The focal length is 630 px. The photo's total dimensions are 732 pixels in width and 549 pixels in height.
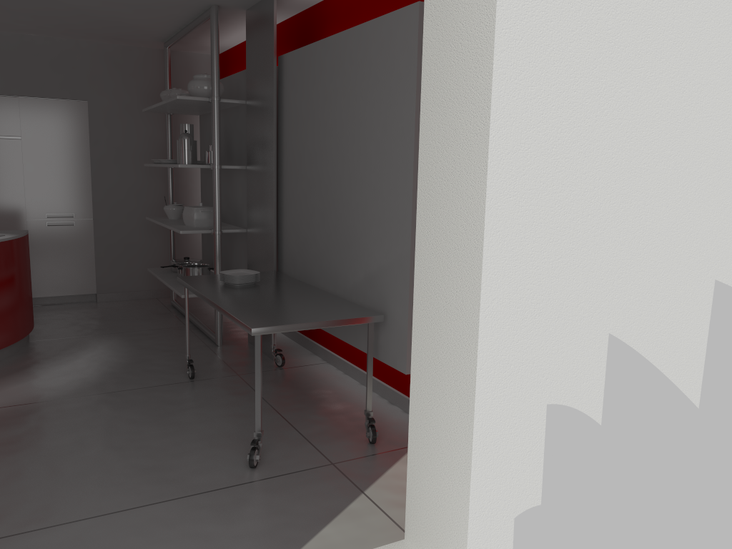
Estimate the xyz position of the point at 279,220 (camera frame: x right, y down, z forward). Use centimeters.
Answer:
(-64, -40, 465)

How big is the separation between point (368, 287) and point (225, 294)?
868 mm

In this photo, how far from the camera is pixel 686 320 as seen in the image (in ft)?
6.52

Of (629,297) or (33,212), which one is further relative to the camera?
(33,212)

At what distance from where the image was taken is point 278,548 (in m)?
2.40

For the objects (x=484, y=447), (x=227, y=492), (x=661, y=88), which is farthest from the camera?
(x=227, y=492)

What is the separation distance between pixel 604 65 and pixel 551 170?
0.32 meters

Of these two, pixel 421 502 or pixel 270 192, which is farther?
pixel 270 192

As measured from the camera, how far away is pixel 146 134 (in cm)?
658

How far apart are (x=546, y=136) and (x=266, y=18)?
3.41 metres

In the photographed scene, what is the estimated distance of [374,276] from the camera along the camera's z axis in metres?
3.46

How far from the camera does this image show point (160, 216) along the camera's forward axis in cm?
620

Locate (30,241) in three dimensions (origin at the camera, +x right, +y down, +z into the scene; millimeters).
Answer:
(-3290, -326, 6214)

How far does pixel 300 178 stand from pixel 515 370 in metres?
2.88

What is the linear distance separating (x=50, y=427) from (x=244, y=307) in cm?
126

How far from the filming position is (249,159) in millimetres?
4937

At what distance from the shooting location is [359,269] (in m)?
3.60

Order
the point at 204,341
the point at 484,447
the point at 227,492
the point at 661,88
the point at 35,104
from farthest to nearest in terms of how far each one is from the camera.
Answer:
the point at 35,104
the point at 204,341
the point at 227,492
the point at 661,88
the point at 484,447

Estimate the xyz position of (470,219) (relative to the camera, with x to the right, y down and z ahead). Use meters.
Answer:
(0.26, -0.14, 1.59)

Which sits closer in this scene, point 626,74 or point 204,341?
point 626,74

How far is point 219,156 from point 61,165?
2.34 metres

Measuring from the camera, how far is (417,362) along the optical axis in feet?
6.02

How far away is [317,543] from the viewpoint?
244 centimetres
